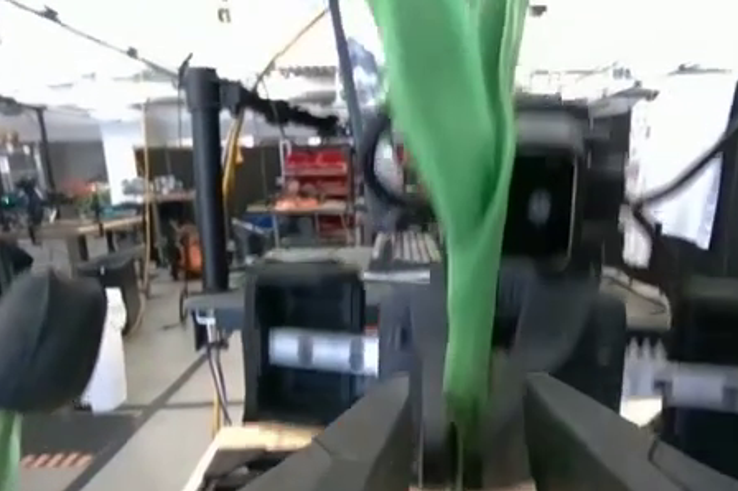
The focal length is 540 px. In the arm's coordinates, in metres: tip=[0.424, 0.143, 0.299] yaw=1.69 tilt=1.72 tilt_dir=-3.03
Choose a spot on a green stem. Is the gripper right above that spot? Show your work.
Green stem: at (463, 328)
Going straight down, the gripper lands at: (471, 417)
Offset right in the picture ≈ 0.000 m
Offset up in the picture ≈ -0.001 m
Picture right, in the arm's axes = (cos(yaw), sin(yaw)) = (cos(1.69), sin(1.69)) = (-0.119, 0.993)
Picture up, in the arm's axes = (-sin(yaw), cos(yaw)) = (-0.993, -0.119)
Move = offset right · picture right + offset up · picture up = 0.000 · (-0.119, 0.993) + (-0.001) · (-0.993, -0.119) = (0.001, 0.000) m
New position = tip + move = (0.424, 0.143) + (0.001, 0.000) = (0.425, 0.143) m
Distance to move = √(0.001² + 0.000²) = 0.001 m
Lined up (within 0.02 m)? 0.001 < 0.02, so yes
